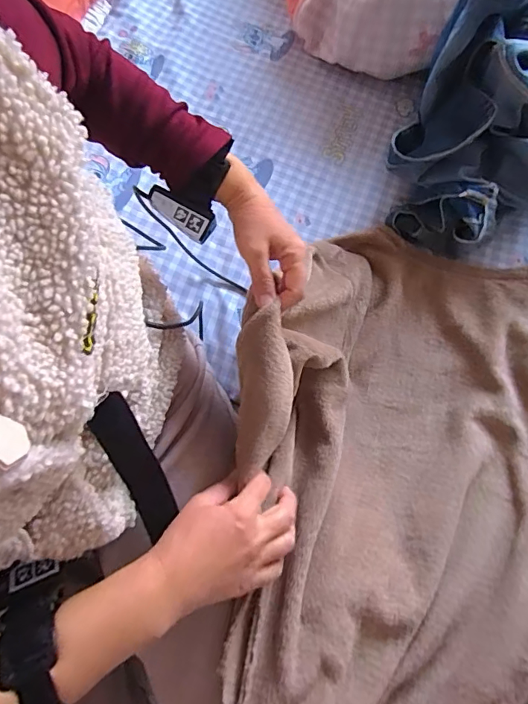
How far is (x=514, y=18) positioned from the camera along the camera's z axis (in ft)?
1.837

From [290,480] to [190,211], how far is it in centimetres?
29.7

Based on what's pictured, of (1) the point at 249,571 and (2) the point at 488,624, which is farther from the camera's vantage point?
(2) the point at 488,624

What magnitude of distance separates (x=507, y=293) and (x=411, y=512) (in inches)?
12.84

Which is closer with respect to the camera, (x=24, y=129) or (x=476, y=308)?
(x=24, y=129)

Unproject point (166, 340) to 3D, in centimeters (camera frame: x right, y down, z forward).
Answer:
(-9.8, -1.8, 46.9)

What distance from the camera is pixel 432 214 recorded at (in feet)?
2.082

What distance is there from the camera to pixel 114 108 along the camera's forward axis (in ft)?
1.253

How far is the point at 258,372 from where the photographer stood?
1.463ft

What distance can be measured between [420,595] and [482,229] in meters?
0.434

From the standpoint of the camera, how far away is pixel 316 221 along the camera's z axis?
68.8 cm

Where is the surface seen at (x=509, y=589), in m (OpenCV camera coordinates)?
(0.258, 0.237, 0.549)

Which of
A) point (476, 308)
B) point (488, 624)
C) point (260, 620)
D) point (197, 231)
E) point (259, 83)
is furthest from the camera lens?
point (259, 83)

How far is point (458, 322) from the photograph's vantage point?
635 mm

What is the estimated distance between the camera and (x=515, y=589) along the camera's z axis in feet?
1.790

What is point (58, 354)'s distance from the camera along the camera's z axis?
0.813 feet

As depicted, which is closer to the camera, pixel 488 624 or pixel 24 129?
pixel 24 129

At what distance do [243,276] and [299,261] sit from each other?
0.233 m

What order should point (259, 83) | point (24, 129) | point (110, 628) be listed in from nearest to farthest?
point (24, 129)
point (110, 628)
point (259, 83)

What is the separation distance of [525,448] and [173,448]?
428mm

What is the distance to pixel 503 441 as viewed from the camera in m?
0.600

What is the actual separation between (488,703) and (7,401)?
544 mm

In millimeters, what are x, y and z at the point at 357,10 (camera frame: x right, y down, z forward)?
(149, -540, 631)
